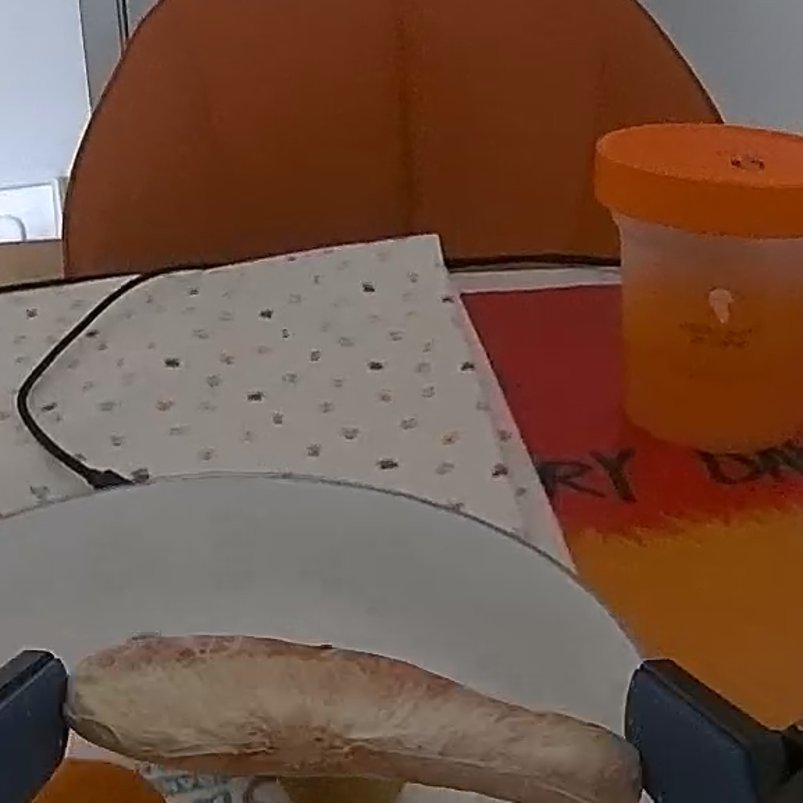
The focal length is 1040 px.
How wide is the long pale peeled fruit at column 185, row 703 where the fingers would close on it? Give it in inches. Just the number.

0.6

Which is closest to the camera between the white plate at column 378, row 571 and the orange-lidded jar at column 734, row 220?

white plate

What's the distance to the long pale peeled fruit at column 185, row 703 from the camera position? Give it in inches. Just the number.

4.6

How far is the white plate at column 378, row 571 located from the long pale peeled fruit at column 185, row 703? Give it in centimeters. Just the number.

14.5

